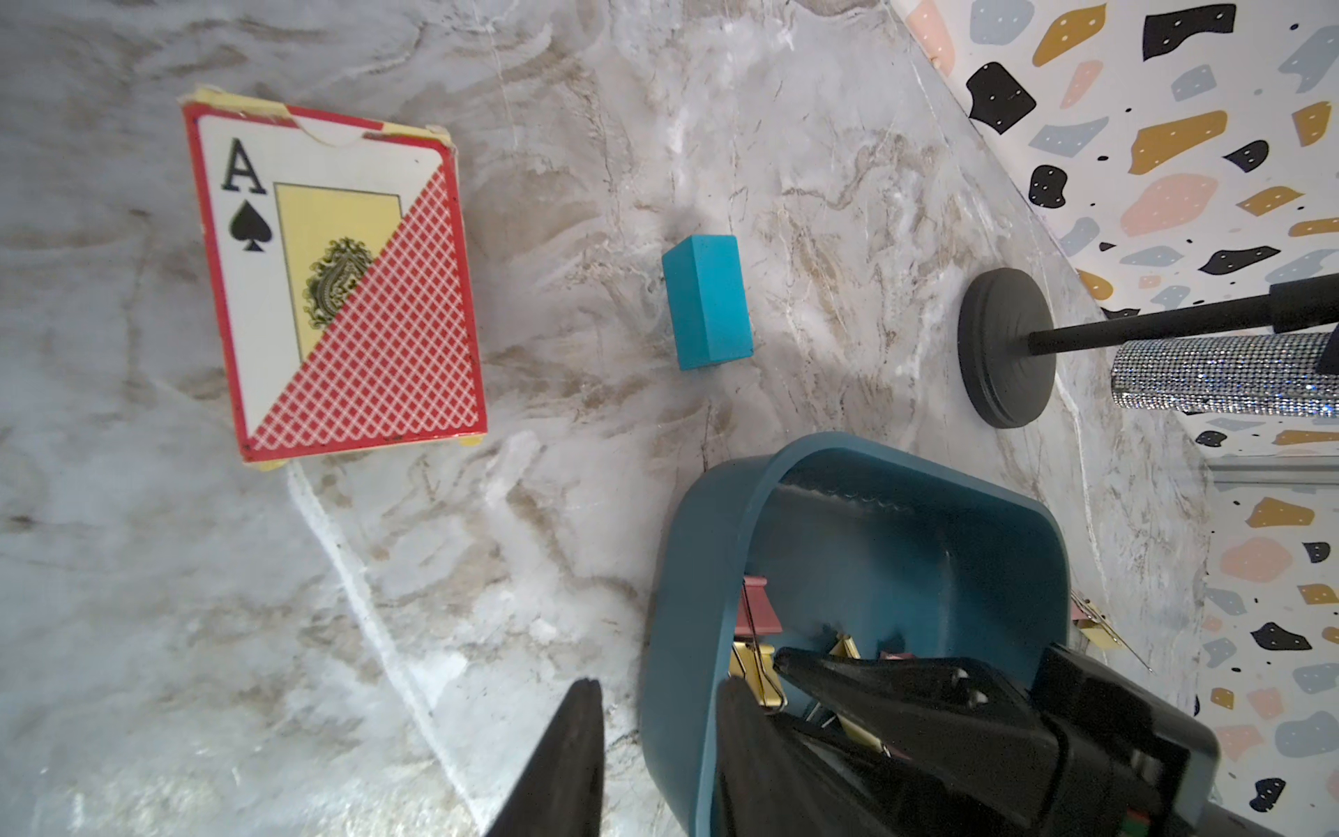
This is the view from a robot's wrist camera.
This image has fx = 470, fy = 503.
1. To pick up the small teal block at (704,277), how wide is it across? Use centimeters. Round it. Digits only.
3
